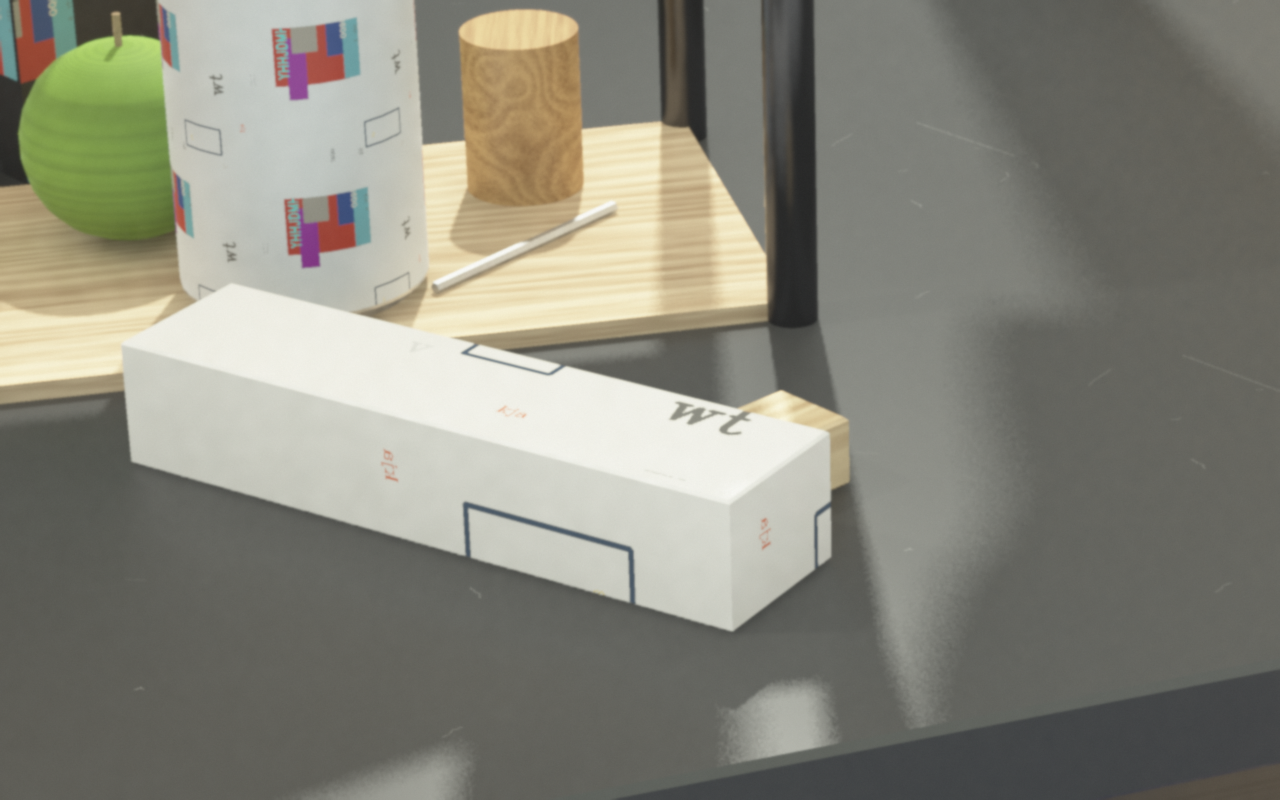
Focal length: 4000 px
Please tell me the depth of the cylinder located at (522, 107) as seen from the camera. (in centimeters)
123.2
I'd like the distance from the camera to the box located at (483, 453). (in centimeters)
102.2
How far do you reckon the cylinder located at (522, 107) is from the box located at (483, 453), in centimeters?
23.5
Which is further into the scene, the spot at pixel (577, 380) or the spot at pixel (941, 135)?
spot at pixel (941, 135)
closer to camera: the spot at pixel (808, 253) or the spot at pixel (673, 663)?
spot at pixel (673, 663)
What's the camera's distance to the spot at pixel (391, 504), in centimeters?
104.7
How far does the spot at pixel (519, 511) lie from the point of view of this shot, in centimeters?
102.2
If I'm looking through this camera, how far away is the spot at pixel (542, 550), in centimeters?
102.3
